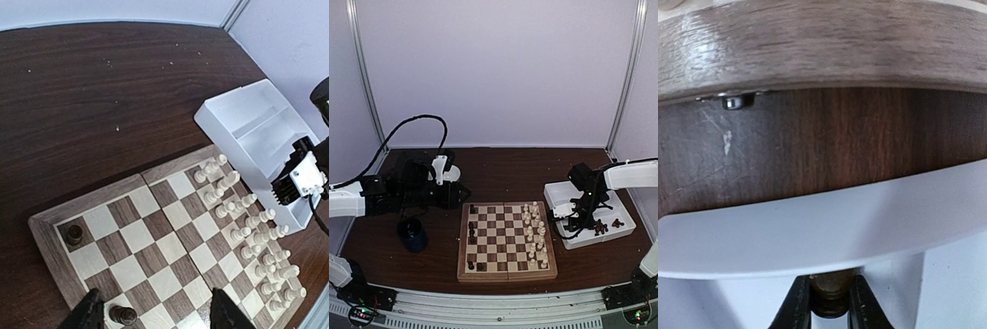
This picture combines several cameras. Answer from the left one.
- spatial distance the board at column 133, row 231 to point column 53, row 6: 46.8 centimeters.
- the board at column 133, row 231 distance to camera: 26.8 centimeters.
- est. distance point column 317, row 81 to point column 220, row 152: 46.6 centimeters.
- real distance point column 41, row 12 to point column 26, row 215: 41.5 centimeters.
- point column 41, row 12 camera distance: 41.1 centimeters.
- point column 208, row 155 camera depth: 36.9 centimeters.
- point column 317, row 81 camera depth: 60.3 centimeters.
